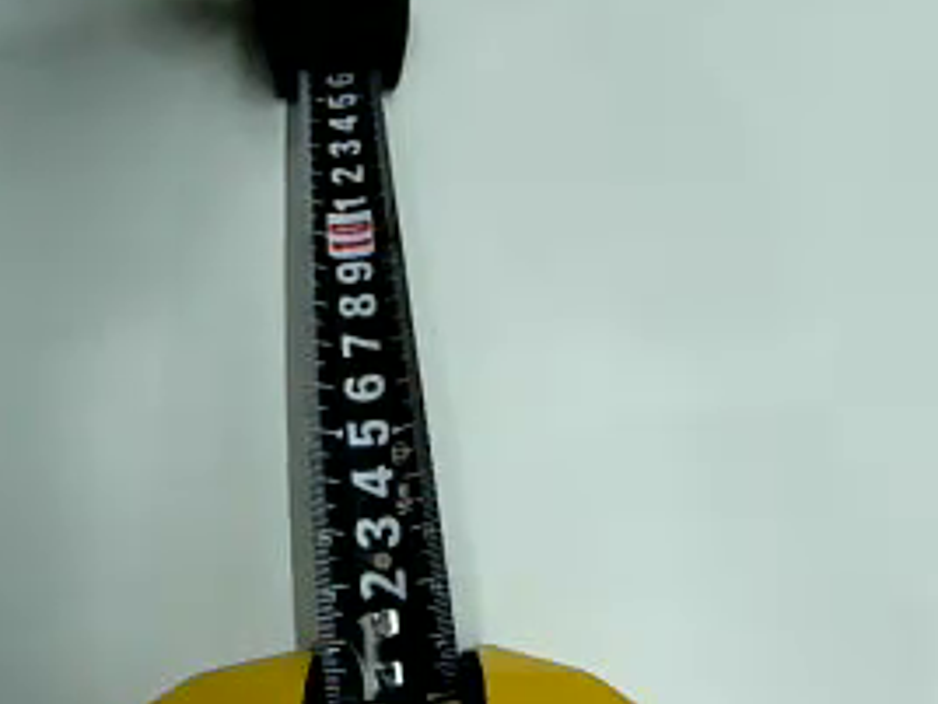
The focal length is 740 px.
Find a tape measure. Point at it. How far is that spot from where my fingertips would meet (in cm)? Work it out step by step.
Where the fingertips would meet: at (414, 627), depth ≈ 12.5 cm
Tape measure: at (358, 397), depth ≈ 14.9 cm
Forward = object depth - fingertip depth = 14.9 - 12.5 = 2.4 cm
Right of the fingertips ≈ -1.1 cm
Down from the fingertips ≈ -4.0 cm
Distance = sqrt(forward^2 + right^2 + down^2) = sqrt(2.4^2 + (-1.1)^2 + (-4.0)^2) = 4.8 cm
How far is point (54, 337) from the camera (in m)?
0.17
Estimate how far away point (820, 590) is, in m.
0.13
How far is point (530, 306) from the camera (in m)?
0.18
